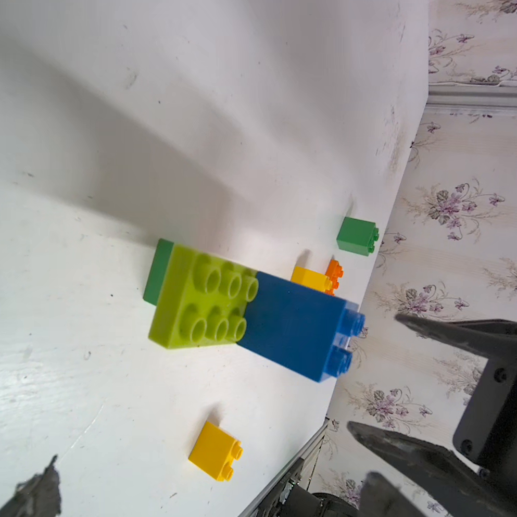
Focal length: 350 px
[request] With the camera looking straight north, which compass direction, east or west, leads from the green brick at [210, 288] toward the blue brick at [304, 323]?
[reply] east
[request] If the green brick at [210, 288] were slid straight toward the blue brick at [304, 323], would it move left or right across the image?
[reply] right
